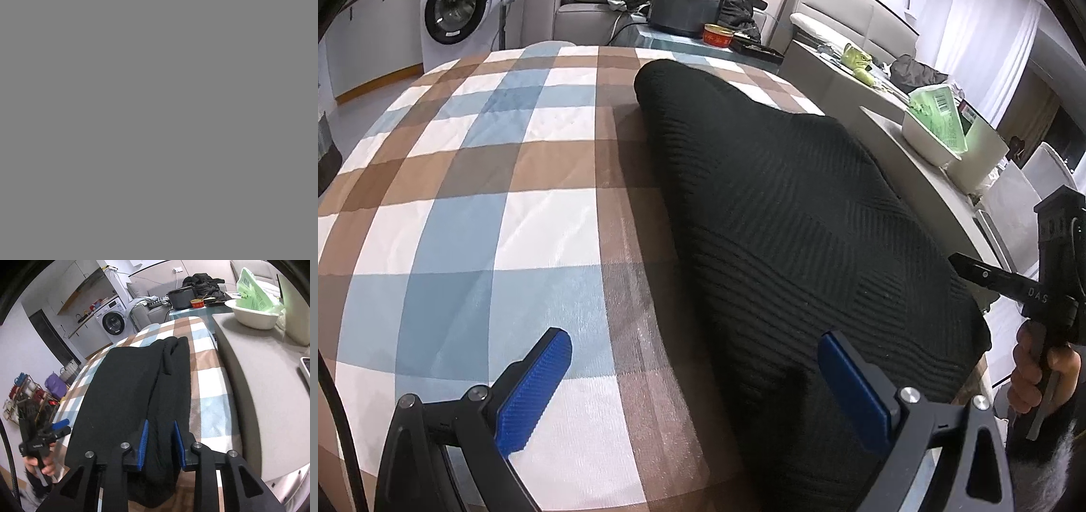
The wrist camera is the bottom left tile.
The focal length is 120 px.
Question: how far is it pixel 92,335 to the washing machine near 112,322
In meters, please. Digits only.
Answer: 0.7

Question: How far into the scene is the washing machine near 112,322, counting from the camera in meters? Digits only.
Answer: 1.9

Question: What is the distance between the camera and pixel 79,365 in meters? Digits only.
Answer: 2.6

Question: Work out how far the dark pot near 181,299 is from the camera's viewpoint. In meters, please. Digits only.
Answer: 0.8

